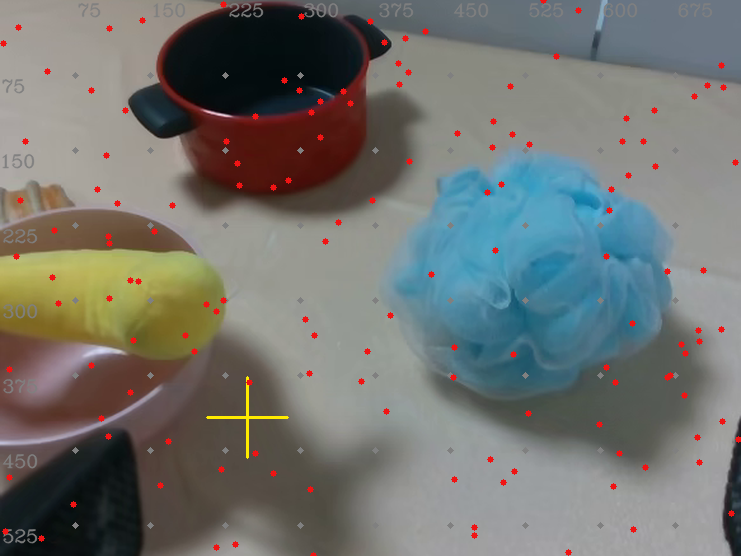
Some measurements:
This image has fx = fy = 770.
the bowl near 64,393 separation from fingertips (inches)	14.6
